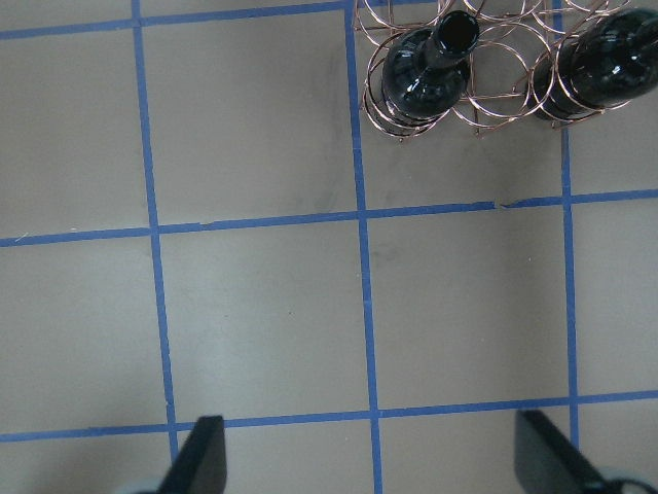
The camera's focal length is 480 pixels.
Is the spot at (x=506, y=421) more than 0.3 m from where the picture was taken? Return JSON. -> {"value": true}
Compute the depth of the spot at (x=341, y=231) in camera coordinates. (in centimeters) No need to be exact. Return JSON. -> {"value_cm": 55}
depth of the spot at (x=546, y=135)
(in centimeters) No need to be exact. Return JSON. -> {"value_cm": 54}
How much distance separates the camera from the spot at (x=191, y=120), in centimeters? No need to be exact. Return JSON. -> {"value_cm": 55}
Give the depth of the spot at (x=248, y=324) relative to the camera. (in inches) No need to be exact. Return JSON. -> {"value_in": 22}
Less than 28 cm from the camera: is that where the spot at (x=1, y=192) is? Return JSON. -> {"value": false}
